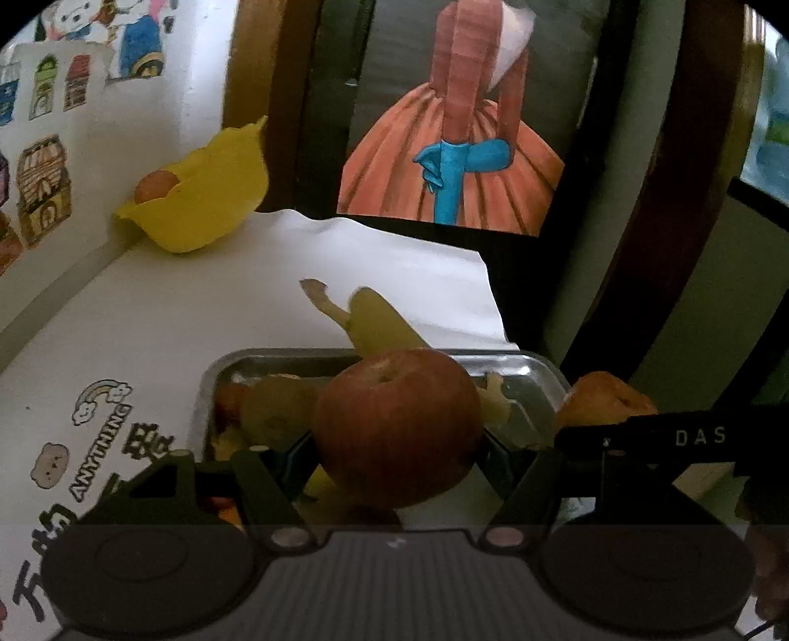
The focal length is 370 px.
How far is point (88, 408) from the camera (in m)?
0.200
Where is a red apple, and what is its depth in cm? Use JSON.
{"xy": [398, 421], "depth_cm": 11.4}
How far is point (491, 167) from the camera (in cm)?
82.2
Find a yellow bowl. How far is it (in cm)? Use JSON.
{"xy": [223, 176], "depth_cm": 32.3}
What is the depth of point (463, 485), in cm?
22.6
